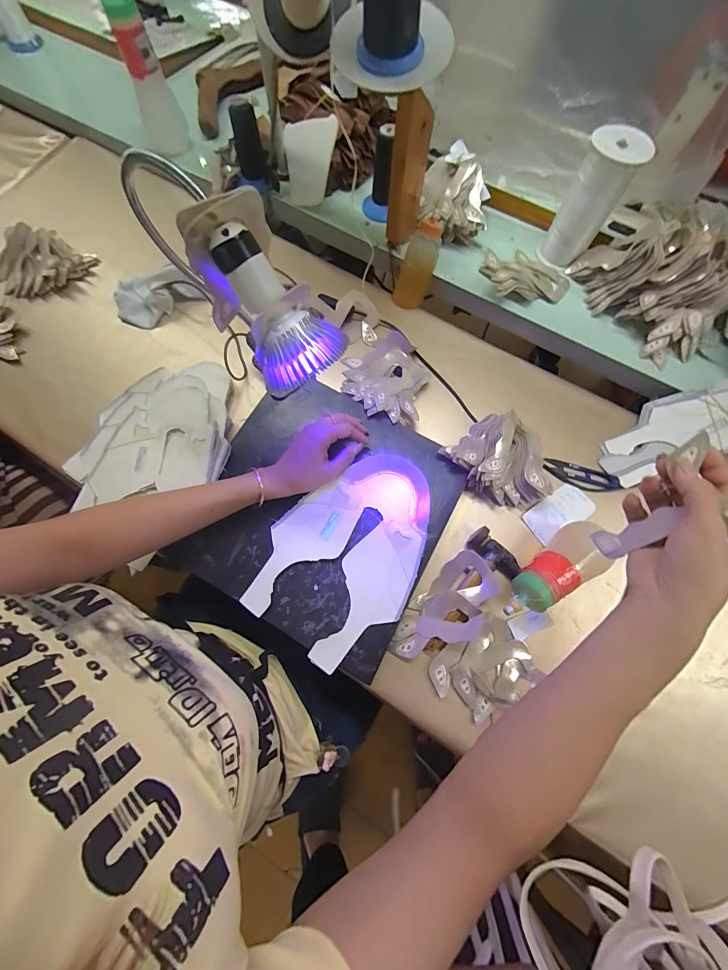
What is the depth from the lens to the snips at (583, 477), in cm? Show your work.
Edges: (543, 467), (624, 486)
Actual size parallel to the image plane ≈ 11.7 cm
Size in the image = √((624 − 543)² + (486 − 467)²) = 83 px
Focal length ≈ 360 px
Depth = focal length × actual size ÷ size in the image = 360 × 11.7 ÷ 83 = 50.7 cm
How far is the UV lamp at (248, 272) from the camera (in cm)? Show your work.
Edges: (138, 149), (315, 377)
Actual size parallel to the image plane ≈ 26.1 cm
Size in the image = √((315 − 138)² + (377 − 149)²) = 289 px
Depth = focal length × actual size ÷ size in the image = 360 × 26.1 ÷ 289 = 32.5 cm
